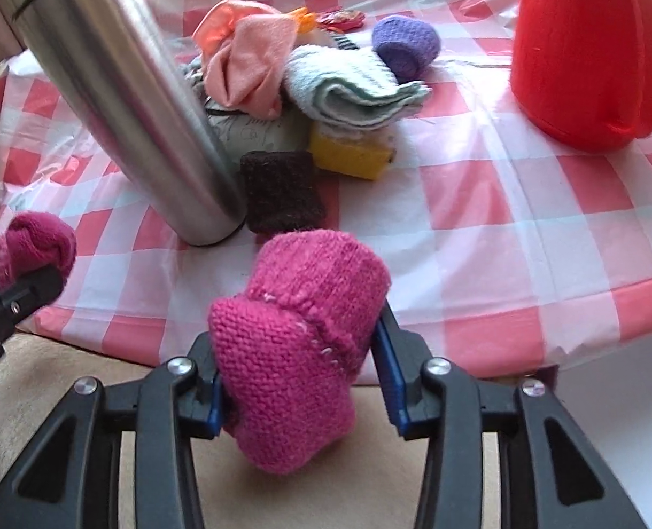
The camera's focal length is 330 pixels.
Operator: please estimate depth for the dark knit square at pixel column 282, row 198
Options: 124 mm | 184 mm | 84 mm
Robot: 184 mm
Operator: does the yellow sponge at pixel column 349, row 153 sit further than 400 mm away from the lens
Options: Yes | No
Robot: No
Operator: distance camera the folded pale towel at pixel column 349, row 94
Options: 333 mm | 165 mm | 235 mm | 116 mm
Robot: 165 mm
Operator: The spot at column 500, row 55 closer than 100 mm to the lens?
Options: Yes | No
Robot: No
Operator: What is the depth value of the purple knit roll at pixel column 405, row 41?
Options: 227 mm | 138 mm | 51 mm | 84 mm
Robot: 227 mm
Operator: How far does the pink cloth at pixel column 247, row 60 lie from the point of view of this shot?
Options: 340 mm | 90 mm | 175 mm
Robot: 175 mm
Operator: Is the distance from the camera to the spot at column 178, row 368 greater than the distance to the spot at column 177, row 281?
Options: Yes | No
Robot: No
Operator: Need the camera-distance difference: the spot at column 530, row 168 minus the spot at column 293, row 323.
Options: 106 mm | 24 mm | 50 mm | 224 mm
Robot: 106 mm
